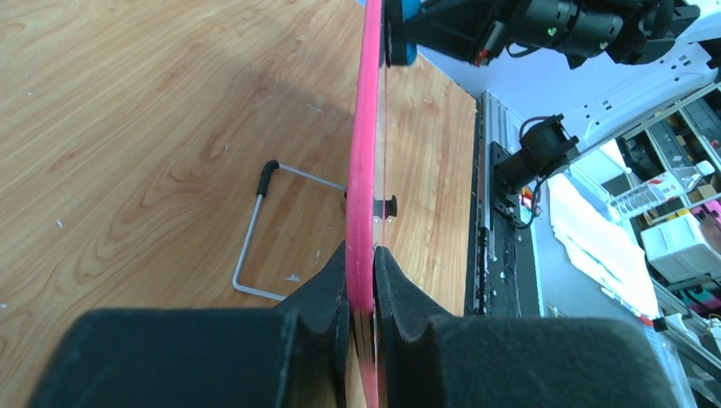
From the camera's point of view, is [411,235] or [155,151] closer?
[155,151]

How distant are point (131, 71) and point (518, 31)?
384mm

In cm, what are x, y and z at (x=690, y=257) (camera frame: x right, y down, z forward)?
(268.7, 41.5, 300.8)

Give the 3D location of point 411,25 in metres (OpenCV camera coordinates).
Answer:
(0.043, -0.177, 0.354)

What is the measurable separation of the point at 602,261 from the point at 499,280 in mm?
394

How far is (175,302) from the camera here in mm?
292

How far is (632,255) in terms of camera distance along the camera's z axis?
0.909 meters

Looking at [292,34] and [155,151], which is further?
[292,34]

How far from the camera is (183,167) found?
1.159 ft

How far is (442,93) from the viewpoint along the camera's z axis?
76.2cm

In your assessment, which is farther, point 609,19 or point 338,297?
point 609,19

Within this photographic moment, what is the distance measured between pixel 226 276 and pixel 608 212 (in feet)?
3.323

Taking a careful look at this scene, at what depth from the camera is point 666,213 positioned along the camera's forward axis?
3405 millimetres

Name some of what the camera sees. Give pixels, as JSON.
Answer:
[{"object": "wire stand", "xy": [258, 204]}]

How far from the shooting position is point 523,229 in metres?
0.665

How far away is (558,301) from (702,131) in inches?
156.21

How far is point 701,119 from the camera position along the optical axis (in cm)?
341.1

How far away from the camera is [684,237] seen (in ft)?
10.058
